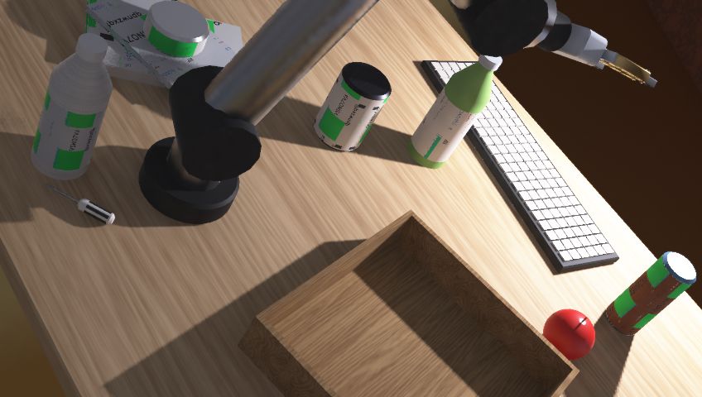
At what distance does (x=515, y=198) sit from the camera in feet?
4.338

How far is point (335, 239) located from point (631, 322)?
43.5cm

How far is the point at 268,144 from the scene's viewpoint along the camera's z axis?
1189mm

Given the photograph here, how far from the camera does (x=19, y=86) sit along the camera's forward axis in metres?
1.068

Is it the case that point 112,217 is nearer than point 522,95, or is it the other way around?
point 112,217

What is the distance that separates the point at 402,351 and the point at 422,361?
0.088 ft

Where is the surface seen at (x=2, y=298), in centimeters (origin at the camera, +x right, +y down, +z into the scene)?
(-76.7, 21.9, 193.1)

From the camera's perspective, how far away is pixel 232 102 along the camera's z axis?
0.943 metres

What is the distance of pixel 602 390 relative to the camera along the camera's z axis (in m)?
1.145

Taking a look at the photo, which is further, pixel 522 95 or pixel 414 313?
pixel 522 95

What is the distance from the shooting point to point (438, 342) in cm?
107.5

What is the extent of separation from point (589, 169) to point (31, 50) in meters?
2.535

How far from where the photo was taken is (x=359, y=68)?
119.9 centimetres

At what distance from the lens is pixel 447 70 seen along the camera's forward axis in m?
1.471

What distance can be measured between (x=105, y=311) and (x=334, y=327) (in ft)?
0.862

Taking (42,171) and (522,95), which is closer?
(42,171)

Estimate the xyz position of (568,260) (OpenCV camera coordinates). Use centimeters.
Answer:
(31.5, 9.0, 127.1)
